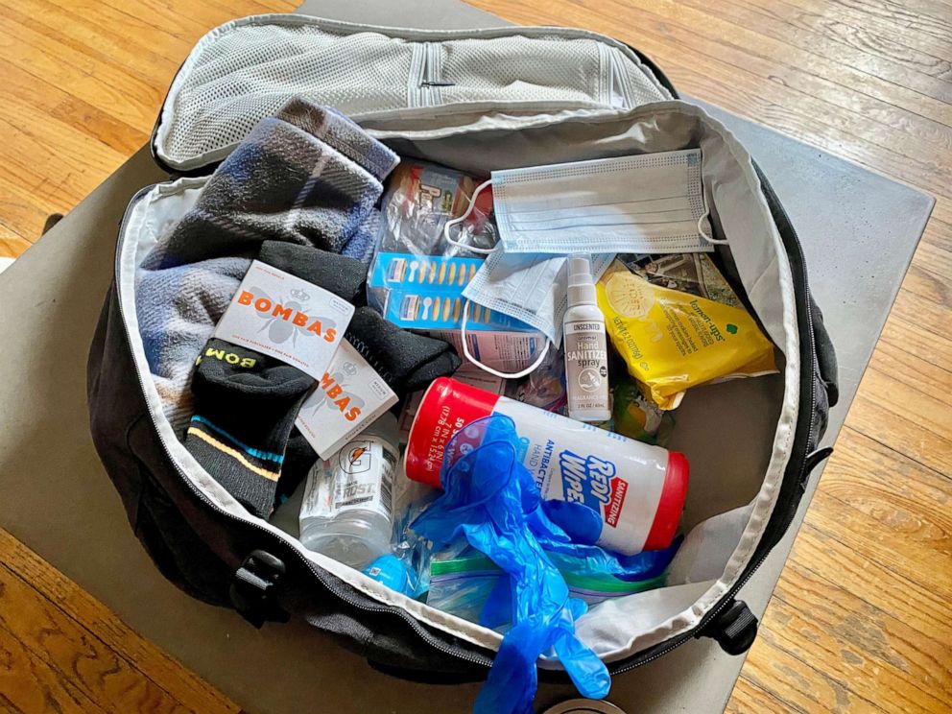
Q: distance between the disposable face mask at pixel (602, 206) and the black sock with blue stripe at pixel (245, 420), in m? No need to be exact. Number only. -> 0.34
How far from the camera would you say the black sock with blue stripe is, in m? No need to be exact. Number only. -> 0.87
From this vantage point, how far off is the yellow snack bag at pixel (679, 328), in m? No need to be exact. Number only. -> 0.90
